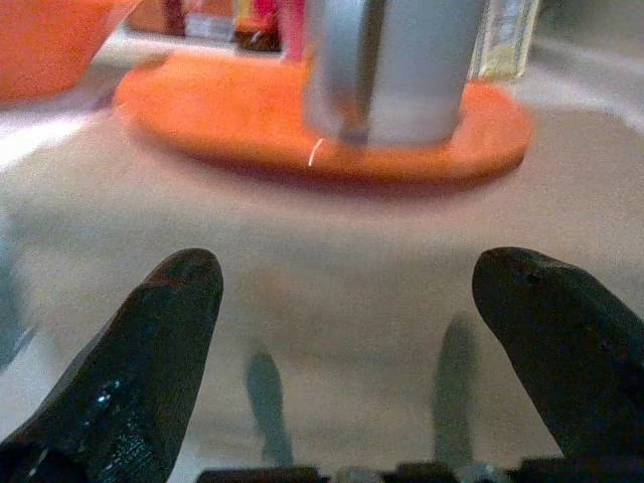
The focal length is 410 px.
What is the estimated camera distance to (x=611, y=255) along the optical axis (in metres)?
0.128

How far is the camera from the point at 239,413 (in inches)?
7.63

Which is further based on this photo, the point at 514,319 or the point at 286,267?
the point at 286,267

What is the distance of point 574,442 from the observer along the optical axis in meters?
0.071

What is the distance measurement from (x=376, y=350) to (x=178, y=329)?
10.1cm

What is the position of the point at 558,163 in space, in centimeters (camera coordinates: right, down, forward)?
(11.2, -3.5, 19.2)

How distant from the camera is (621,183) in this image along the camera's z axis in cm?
17.5

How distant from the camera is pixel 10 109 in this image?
216 mm

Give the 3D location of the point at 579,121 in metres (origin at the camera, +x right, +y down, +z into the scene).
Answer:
(0.165, -0.076, 0.261)

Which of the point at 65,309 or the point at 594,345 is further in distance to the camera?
the point at 65,309

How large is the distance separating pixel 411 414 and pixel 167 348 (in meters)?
0.141

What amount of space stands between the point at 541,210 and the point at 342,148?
0.079m

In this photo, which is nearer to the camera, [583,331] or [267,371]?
[583,331]

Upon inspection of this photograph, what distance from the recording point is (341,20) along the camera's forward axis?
13.8 centimetres

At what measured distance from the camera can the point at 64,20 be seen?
0.194 meters

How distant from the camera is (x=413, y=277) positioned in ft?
0.451

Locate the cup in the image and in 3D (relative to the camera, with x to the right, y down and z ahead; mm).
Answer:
(397, 66), at (28, -64, 152)

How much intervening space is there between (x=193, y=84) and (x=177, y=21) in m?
0.363
